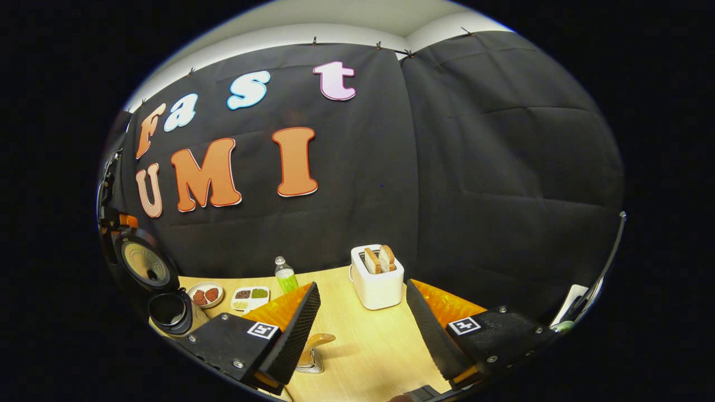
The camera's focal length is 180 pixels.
**Question:** farther from camera: point x=397, y=88 or point x=290, y=124?
**Answer:** point x=397, y=88

**Question:** farther from camera: point x=417, y=151 or point x=444, y=113?
**Answer:** point x=417, y=151

**Question:** farther from camera: point x=480, y=163 or point x=342, y=185?
**Answer:** point x=342, y=185

**Question:** What's the range from the camera to point x=285, y=130? Use inches.
**Answer:** 23.8 inches

